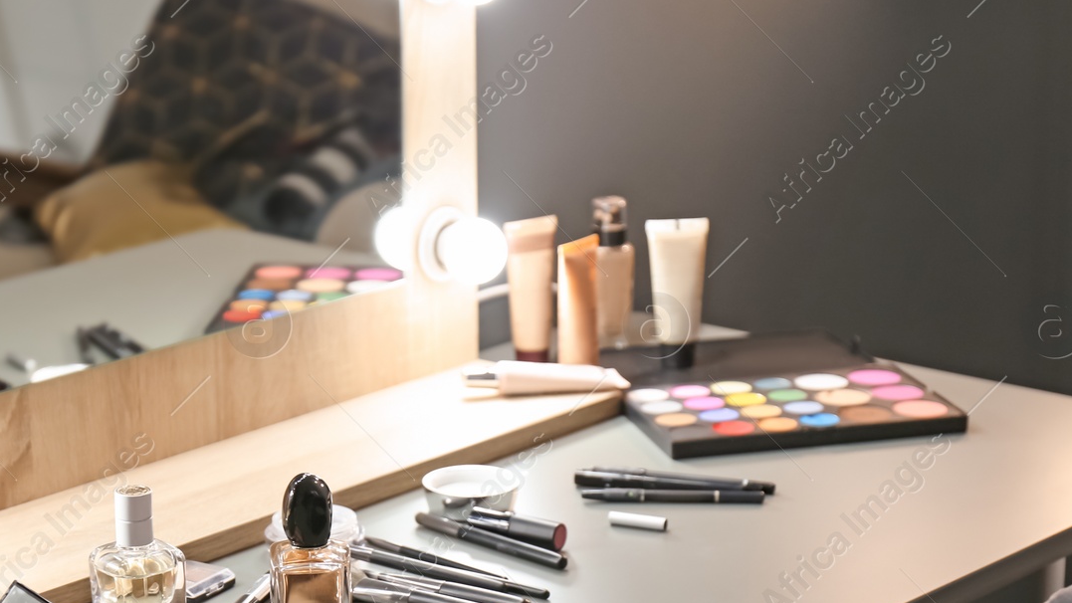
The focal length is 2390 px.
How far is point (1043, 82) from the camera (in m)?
1.638
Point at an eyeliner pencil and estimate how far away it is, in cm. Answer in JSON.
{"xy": [675, 479], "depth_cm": 145.6}
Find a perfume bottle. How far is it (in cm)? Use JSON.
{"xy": [311, 585], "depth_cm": 123.3}
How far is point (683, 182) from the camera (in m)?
1.856
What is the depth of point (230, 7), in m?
1.472
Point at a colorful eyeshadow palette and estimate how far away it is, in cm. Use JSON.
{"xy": [776, 397], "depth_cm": 158.6}
